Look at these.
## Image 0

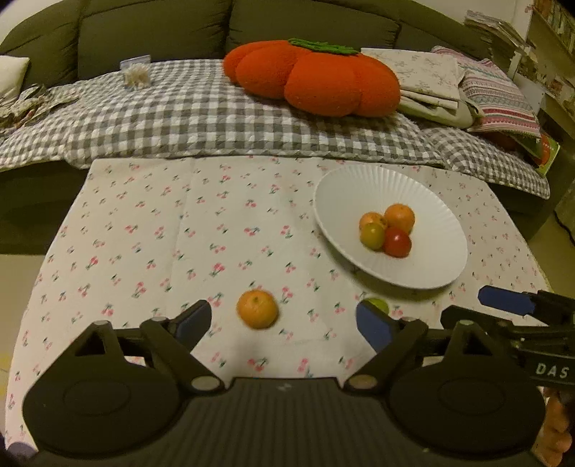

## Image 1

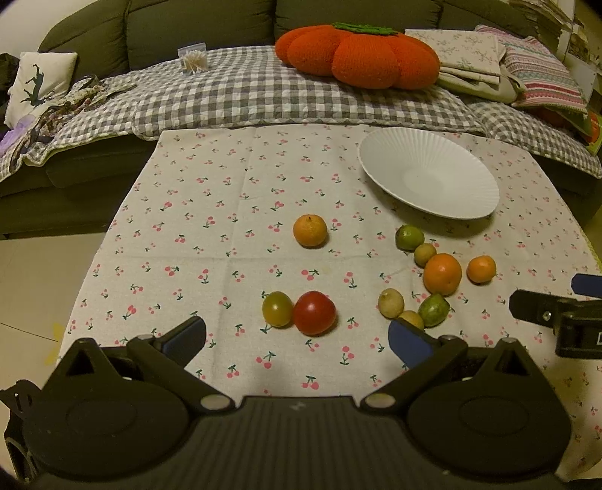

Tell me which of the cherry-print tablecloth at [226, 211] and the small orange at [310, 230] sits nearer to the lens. The small orange
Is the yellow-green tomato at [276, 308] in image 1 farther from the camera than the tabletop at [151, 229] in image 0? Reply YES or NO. NO
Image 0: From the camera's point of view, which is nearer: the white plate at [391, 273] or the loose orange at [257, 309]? The loose orange
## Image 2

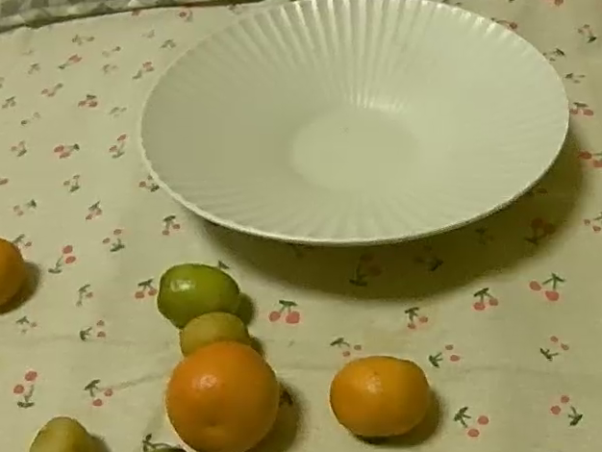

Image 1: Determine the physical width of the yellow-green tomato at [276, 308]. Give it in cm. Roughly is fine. 3 cm
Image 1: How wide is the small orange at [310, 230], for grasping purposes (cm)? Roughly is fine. 4 cm
